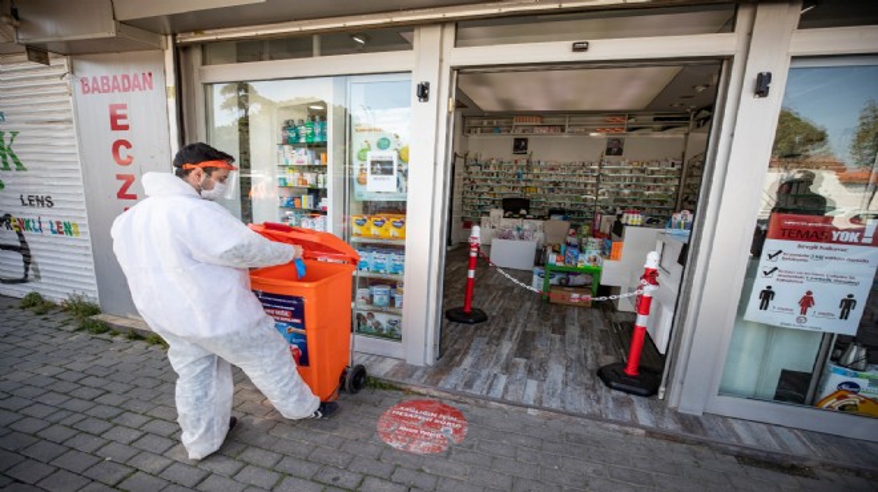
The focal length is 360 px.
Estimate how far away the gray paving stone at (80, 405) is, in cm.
268.6
